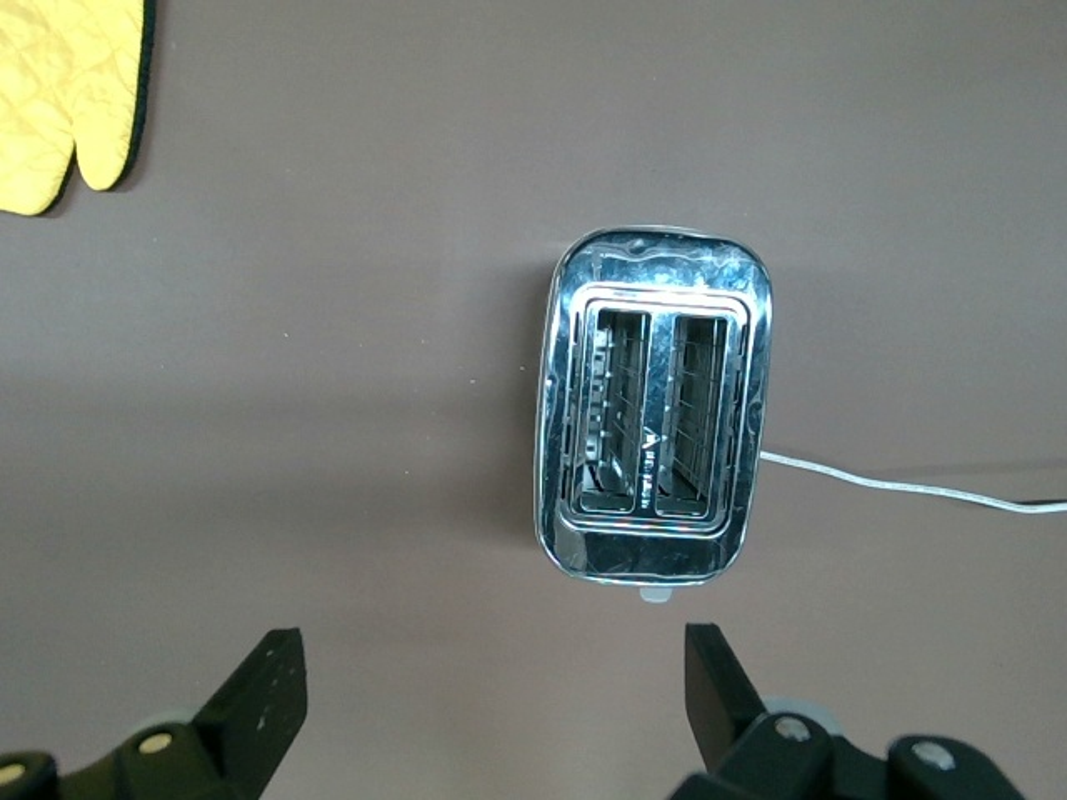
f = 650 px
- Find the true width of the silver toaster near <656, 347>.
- Roughly 15.6 cm.
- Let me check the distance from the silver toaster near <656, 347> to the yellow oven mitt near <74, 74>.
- Estimated: 57.2 cm.
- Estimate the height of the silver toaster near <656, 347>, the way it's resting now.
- It stands 18.8 cm high.
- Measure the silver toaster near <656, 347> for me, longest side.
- It's 25.1 cm long.
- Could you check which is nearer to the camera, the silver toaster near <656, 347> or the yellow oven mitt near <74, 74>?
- Looks like the silver toaster.
